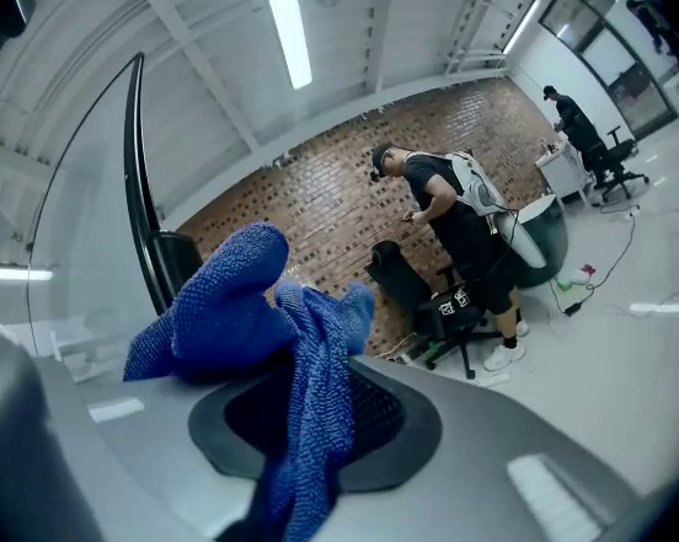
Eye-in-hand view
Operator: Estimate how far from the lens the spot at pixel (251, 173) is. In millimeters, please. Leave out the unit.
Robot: 1629
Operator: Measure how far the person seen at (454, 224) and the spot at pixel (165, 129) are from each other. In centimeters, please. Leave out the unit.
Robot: 226.0
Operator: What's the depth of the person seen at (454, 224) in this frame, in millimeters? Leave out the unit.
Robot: 880
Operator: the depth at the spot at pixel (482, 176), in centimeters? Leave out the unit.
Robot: 75.5
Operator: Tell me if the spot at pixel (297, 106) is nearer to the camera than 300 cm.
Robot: yes
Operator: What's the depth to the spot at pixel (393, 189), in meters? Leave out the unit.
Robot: 1.648
